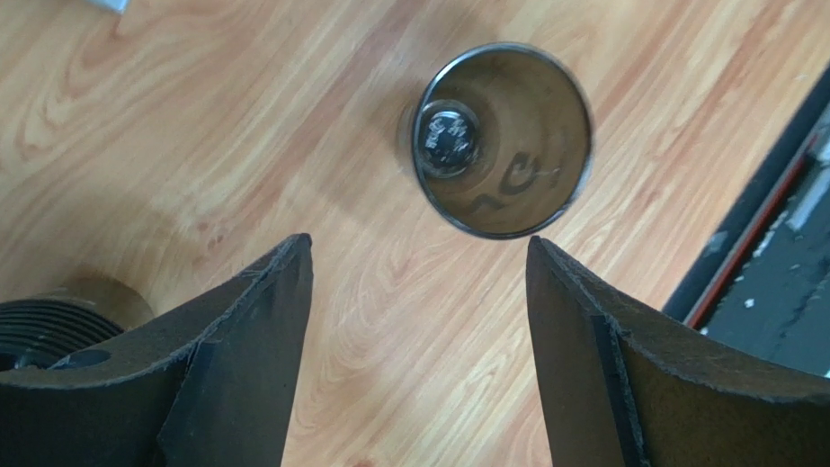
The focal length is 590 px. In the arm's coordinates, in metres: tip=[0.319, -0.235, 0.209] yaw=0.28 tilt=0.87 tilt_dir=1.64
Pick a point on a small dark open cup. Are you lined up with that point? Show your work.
Small dark open cup: at (504, 141)
Going straight down, the gripper lands at: (339, 200)
Offset right in the picture ≈ 0.098 m
Offset up in the picture ≈ 0.035 m
Picture right, in the arm's axes = (cos(yaw), sin(yaw)) = (cos(0.28), sin(0.28)) = (0.961, 0.276)
Picture up, in the arm's axes = (-sin(yaw), cos(yaw)) = (-0.276, 0.961)
Move = offset right × picture right + offset up × picture up = 0.098 × (0.961, 0.276) + 0.035 × (-0.276, 0.961) = (0.085, 0.061) m
Target = tip + move = (0.319, -0.235) + (0.085, 0.061) = (0.404, -0.174) m
Distance to move = √(0.085² + 0.061²) = 0.105 m
Lined up (within 0.02 m)? 0.105 ≥ 0.02, so no
